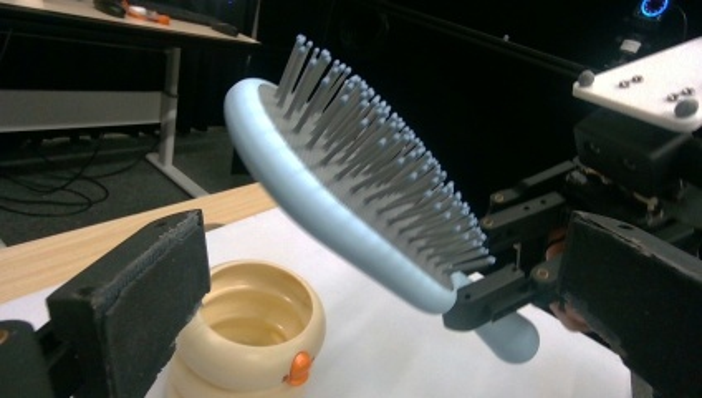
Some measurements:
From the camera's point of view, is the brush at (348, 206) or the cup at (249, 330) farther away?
The cup
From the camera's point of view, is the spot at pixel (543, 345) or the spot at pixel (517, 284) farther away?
The spot at pixel (543, 345)
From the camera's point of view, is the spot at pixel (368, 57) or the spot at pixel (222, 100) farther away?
The spot at pixel (222, 100)
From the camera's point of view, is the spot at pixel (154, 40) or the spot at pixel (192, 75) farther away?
The spot at pixel (192, 75)
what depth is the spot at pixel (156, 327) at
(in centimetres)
6.7cm
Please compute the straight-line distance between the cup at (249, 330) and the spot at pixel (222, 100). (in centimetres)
223.3cm
